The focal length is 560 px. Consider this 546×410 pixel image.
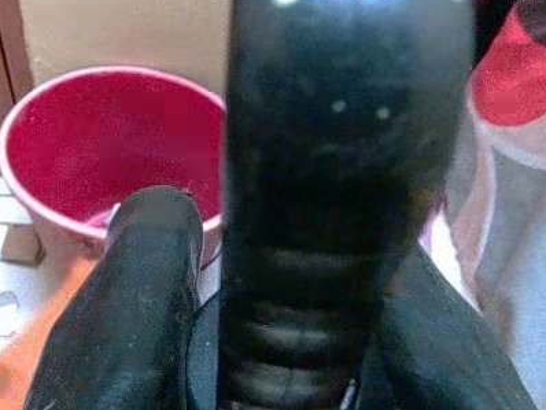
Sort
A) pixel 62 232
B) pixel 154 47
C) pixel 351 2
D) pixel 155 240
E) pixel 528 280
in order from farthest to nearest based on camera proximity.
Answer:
1. pixel 154 47
2. pixel 62 232
3. pixel 528 280
4. pixel 155 240
5. pixel 351 2

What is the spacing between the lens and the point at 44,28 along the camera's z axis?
65.5 cm

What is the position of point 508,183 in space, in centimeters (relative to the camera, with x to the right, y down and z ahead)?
(18.7, -1.9, 46.9)

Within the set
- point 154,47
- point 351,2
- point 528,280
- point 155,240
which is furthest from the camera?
point 154,47

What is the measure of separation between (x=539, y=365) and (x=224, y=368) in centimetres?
41.1

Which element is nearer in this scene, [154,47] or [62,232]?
[62,232]

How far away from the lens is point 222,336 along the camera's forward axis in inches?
2.62

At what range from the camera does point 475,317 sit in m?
0.070

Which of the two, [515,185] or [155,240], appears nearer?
[155,240]

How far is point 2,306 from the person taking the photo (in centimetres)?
77.2

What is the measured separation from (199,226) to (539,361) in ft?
1.313

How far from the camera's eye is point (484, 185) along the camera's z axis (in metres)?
0.497

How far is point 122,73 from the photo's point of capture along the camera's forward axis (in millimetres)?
690

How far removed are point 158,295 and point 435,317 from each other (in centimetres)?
3.2

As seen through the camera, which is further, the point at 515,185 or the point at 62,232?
the point at 62,232

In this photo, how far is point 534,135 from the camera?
0.448m

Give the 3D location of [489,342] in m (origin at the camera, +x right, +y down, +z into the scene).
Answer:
(0.024, 0.015, 0.067)

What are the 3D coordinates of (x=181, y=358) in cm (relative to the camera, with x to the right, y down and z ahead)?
(-1.0, 1.8, 6.4)

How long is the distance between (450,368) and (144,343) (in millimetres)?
33

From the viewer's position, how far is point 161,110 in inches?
28.73

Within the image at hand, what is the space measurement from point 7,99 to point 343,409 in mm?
797

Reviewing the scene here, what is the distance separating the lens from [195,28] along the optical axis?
664 millimetres

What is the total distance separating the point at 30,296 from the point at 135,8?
0.441 meters
